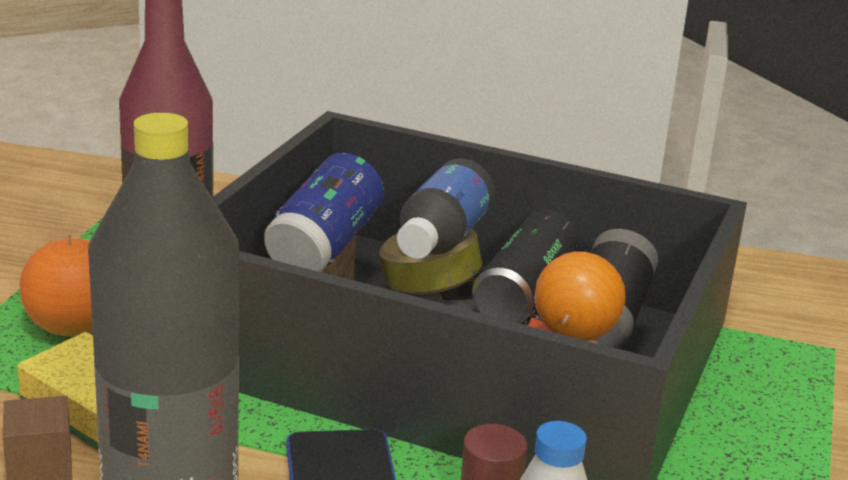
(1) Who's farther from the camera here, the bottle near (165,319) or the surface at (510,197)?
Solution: the surface at (510,197)
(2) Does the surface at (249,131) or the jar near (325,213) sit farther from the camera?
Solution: the surface at (249,131)
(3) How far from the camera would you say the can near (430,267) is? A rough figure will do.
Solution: ~115 centimetres
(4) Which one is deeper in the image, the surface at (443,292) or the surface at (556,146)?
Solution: the surface at (556,146)
